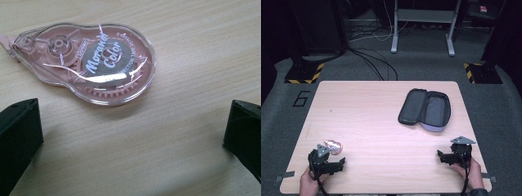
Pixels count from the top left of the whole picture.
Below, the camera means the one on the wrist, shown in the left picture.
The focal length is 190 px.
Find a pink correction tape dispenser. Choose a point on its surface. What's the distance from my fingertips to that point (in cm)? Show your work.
Where the fingertips would meet: pixel (132, 109), depth ~ 11.4 cm
Pink correction tape dispenser: pixel (84, 61), depth ~ 10.2 cm
Forward = object depth - fingertip depth = 10.2 - 11.4 = -1.2 cm
Right of the fingertips ~ -2.7 cm
Down from the fingertips ~ -2.7 cm
Straight-line distance = sqrt(forward**2 + right**2 + down**2) = sqrt((-1.2)**2 + (-2.7)**2 + (-2.7)**2) = 4.0 cm
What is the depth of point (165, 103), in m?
0.10
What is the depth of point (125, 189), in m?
0.09
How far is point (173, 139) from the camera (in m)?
0.10
